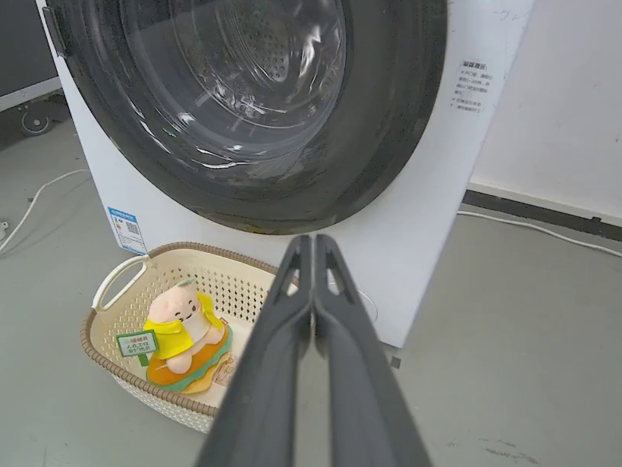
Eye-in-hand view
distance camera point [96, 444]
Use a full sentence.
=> The camera sees point [96, 444] at a depth of 20.6 inches.
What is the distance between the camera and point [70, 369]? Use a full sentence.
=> The camera is separated from point [70, 369] by 23.9 inches.
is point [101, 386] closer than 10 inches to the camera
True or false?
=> False
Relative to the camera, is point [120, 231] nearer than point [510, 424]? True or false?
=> False
